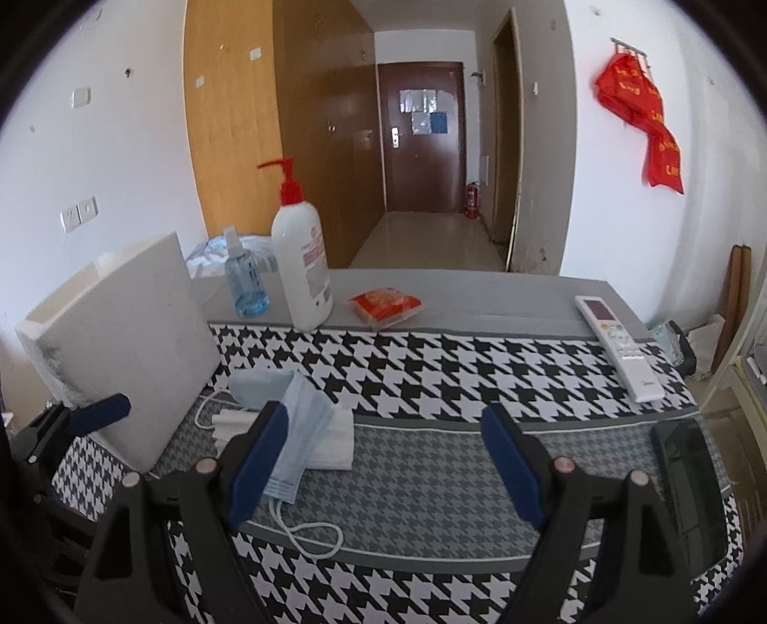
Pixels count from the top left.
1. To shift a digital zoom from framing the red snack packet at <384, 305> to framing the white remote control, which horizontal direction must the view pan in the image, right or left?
right
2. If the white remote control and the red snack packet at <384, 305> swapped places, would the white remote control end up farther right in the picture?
no
